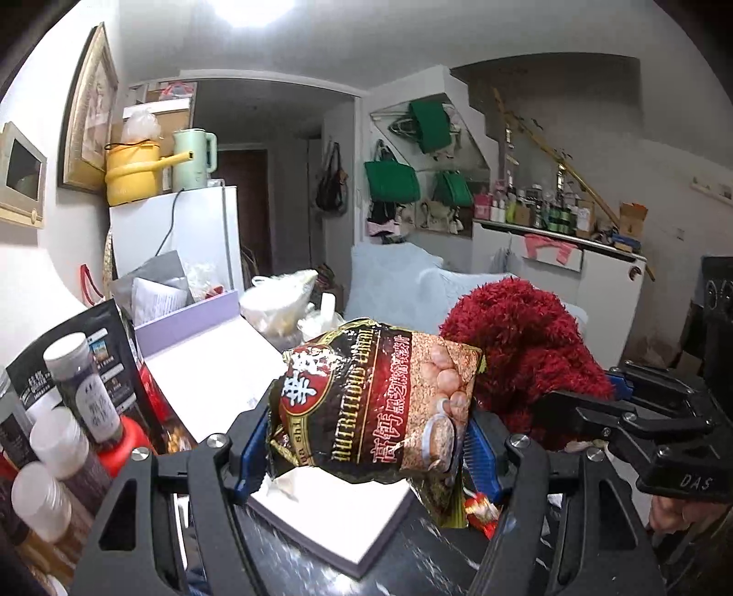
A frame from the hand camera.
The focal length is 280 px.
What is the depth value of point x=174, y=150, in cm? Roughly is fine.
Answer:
75
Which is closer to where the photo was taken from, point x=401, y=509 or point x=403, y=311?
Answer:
point x=401, y=509
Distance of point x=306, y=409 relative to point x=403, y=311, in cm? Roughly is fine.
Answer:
90
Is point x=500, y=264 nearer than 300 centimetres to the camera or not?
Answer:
yes
